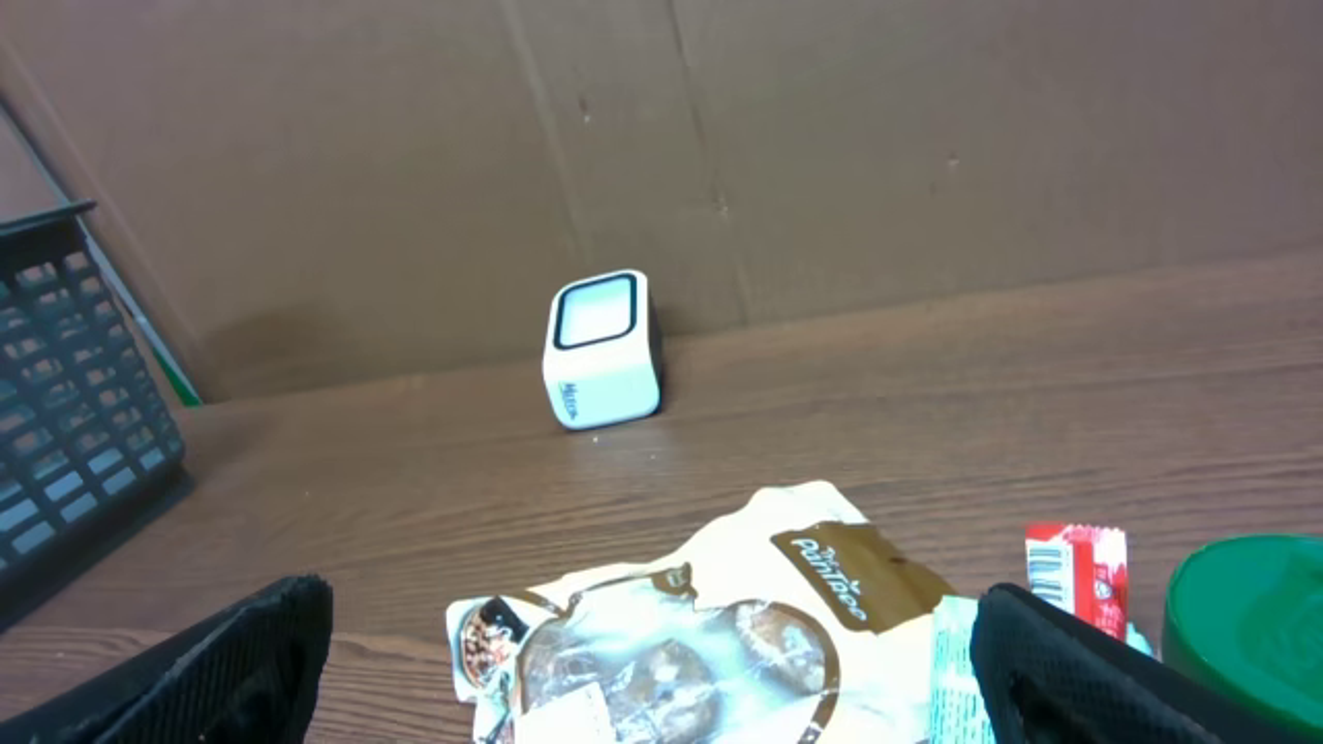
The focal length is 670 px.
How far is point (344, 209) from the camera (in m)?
0.729
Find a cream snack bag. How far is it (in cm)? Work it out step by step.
Position in the image: (751, 639)
Endpoints: (447, 612), (927, 612)
Size in pixels = 927 − 447 = 480 px
Physical size ≈ 22.5 cm
Distance = focal length × physical size / size in pixels = 670 × 22.5 / 480 = 31.4 cm
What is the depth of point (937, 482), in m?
0.376
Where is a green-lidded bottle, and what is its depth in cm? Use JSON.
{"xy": [1243, 633], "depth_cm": 16.8}
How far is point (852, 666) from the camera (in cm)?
26.7
